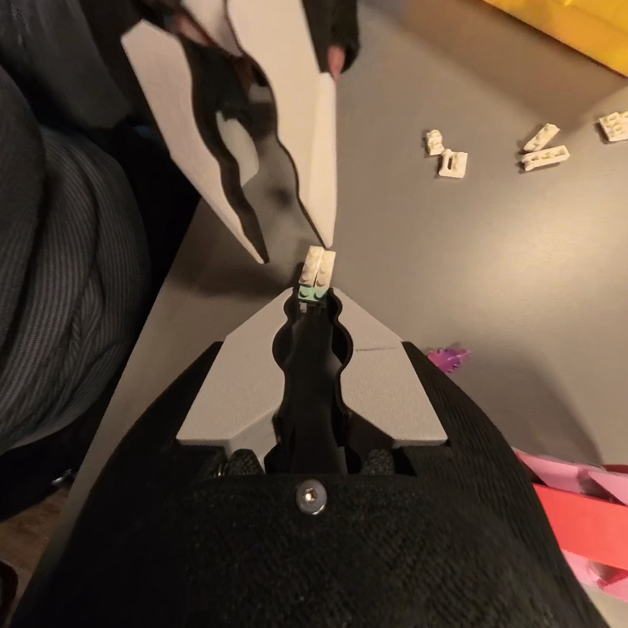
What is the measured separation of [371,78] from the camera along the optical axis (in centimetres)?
19.6

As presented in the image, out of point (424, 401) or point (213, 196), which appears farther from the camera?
point (213, 196)

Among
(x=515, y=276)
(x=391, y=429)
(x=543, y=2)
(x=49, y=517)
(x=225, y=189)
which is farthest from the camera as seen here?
(x=49, y=517)

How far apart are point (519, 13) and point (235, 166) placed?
0.23 metres

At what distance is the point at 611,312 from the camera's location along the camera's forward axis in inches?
5.26

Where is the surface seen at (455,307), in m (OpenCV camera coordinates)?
(0.078, -0.004, 0.145)

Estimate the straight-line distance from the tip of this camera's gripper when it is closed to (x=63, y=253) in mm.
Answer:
193

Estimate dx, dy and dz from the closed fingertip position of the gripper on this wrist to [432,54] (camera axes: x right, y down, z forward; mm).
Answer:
(87, -177, 40)

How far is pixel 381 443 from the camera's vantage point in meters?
0.07

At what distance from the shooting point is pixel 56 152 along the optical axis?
0.22 meters

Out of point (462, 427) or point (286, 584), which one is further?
point (462, 427)

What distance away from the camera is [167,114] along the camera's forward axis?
112 millimetres

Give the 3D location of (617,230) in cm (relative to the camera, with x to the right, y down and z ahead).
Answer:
(16.5, -4.6, 14.4)

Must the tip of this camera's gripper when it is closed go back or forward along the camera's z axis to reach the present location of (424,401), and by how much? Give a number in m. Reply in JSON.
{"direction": "back", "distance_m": 0.080}

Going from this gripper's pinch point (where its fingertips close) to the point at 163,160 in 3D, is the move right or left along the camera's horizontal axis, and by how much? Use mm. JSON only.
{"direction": "left", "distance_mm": 169}

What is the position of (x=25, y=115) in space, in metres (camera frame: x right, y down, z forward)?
(-0.188, -0.130, 0.172)

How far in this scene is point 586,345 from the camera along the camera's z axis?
0.13 meters

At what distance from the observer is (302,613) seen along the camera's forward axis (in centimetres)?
3.8

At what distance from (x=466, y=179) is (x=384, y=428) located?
0.17 m

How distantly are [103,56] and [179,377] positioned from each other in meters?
0.14

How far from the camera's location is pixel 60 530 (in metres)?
0.14

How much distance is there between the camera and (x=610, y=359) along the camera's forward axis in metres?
0.13

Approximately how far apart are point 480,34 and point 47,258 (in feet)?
1.15

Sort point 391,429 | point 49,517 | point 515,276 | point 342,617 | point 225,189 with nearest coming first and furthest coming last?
1. point 342,617
2. point 391,429
3. point 225,189
4. point 515,276
5. point 49,517

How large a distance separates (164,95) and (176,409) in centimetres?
12.5

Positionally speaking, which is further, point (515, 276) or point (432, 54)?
point (432, 54)

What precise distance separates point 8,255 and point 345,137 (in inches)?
8.74
